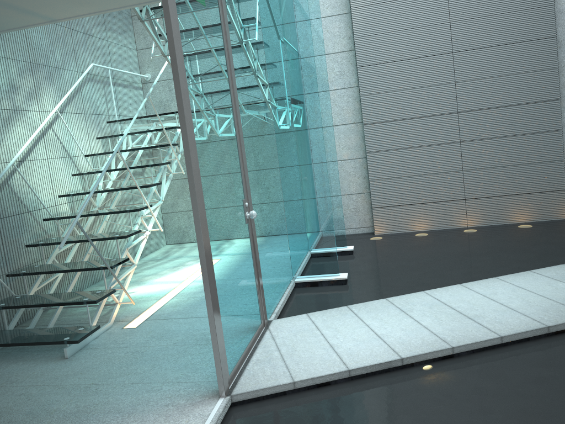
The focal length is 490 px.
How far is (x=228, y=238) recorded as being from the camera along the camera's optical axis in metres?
2.49

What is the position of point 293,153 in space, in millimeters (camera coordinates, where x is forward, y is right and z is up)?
(3829, 84, 323)

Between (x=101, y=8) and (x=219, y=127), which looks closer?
(x=219, y=127)

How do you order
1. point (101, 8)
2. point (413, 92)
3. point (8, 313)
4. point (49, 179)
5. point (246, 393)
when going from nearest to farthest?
1. point (246, 393)
2. point (101, 8)
3. point (8, 313)
4. point (49, 179)
5. point (413, 92)

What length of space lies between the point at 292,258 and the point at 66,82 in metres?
2.66

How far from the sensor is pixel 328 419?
2037 mm

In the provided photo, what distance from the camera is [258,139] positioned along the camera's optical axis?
3313 millimetres

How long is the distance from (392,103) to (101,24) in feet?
10.6

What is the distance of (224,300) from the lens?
235 centimetres

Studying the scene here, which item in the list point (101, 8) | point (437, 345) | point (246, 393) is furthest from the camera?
point (101, 8)

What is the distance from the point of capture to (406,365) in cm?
239

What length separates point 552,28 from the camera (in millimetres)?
4898

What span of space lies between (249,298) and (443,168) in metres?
3.27

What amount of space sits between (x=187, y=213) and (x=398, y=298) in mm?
3509

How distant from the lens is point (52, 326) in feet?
10.7

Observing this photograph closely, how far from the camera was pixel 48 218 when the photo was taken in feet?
12.7

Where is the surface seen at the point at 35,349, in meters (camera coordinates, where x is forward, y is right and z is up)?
(3.12, -1.58, -0.98)

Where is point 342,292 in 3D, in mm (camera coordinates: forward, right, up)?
(3660, 448, -728)

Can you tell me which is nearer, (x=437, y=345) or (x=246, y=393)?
(x=246, y=393)

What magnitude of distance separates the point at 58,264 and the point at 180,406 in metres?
1.87

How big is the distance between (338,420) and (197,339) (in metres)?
1.18

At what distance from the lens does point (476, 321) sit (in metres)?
2.69

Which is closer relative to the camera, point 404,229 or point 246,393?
point 246,393
